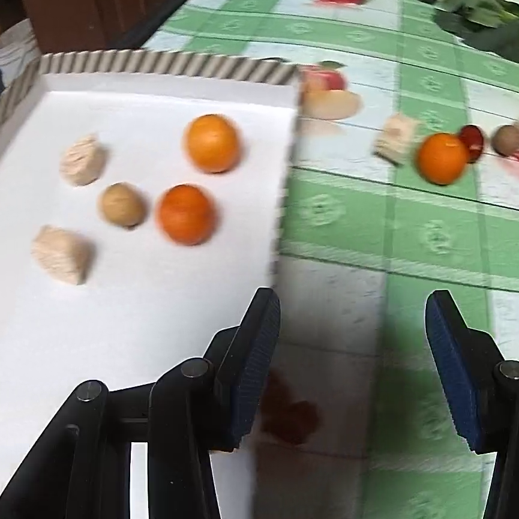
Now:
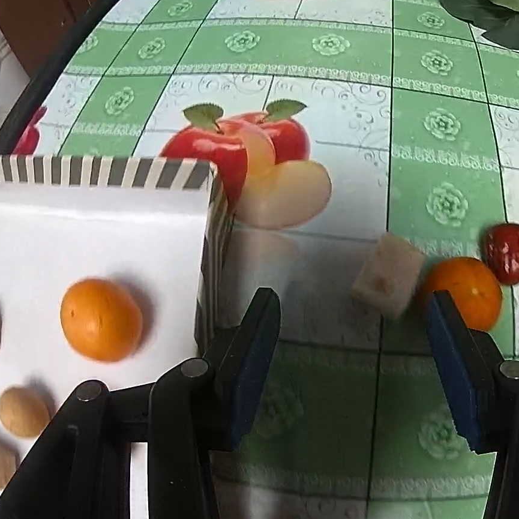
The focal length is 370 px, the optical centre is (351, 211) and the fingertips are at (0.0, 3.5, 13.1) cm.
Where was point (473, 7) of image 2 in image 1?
[457, 24]
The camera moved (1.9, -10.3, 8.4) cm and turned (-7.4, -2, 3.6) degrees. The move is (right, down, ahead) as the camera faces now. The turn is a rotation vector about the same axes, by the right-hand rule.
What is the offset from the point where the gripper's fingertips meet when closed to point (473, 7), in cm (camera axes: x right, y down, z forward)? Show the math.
In image 1: (457, 24)
Lens distortion: too large to triangulate
Estimated depth ≈ 24.3 cm
Right of the camera ≈ 9.4 cm
Down from the camera ≈ -15.7 cm
From the fingertips = (right, down, depth) − fingertips = (9.4, -15.7, 24.3) − (0.0, 3.5, 13.1) = (9.4, -19.2, 11.2) cm
Would closing now pinch that exact spot? no
